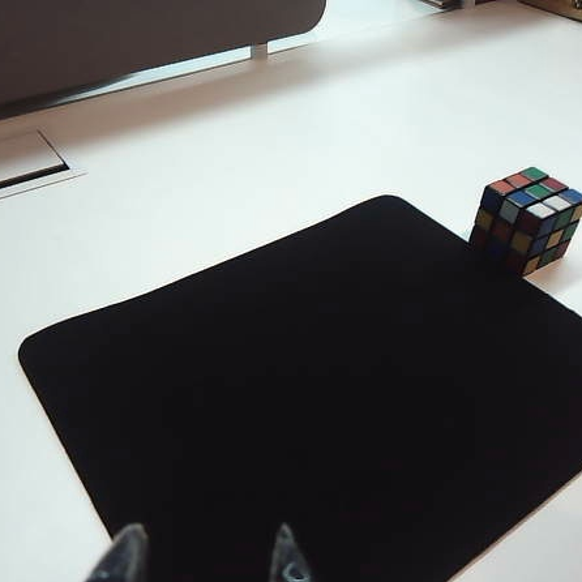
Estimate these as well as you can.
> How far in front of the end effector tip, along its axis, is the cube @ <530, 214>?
Still 14.5 inches.
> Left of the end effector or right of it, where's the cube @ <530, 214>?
Right, judging by the image.
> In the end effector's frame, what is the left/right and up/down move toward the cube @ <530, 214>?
Shift 8.1 inches right and 2.9 inches down.
